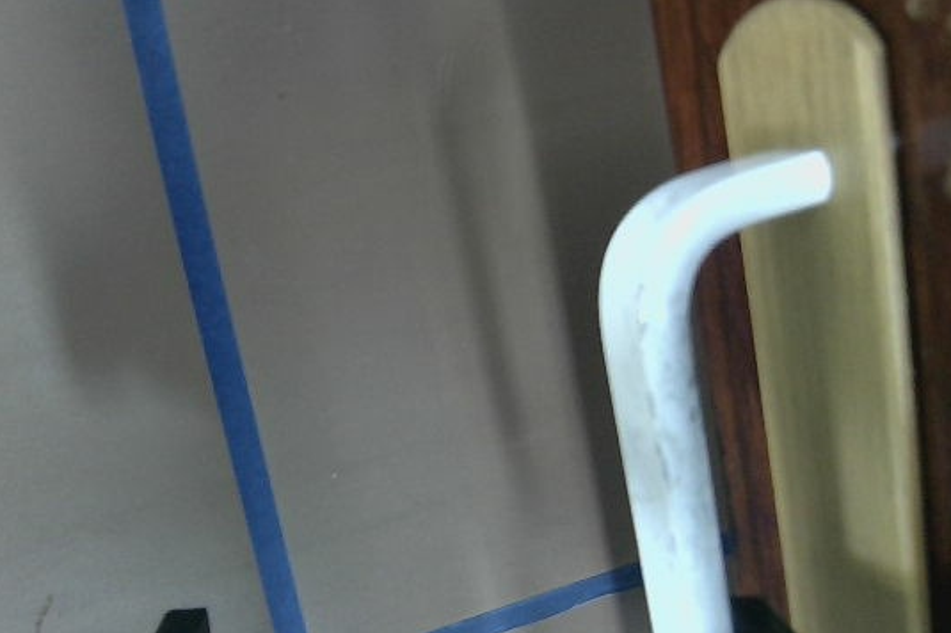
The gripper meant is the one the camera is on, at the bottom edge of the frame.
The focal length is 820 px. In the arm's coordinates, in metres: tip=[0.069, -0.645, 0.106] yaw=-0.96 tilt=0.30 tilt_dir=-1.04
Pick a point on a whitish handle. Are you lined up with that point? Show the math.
Whitish handle: pixel (658, 248)
Going straight down, the gripper lands at: (332, 461)
Gap right in the image ≈ 0.024 m
Gap up in the image ≈ 0.072 m
Image right, in the arm's axes = (cos(yaw), sin(yaw)) = (cos(-0.96), sin(-0.96)) = (0.574, -0.819)
Image up, in the arm's axes = (-sin(yaw), cos(yaw)) = (0.819, 0.574)
Move = gap right × image right + gap up × image up = 0.024 × (0.574, -0.819) + 0.072 × (0.819, 0.574) = (0.073, 0.022) m
Target = tip + move = (0.069, -0.645) + (0.073, 0.022) = (0.142, -0.623) m
Distance to move = √(0.073² + 0.022²) = 0.076 m
Lined up (within 0.02 m)? 0.076 ≥ 0.02, so no
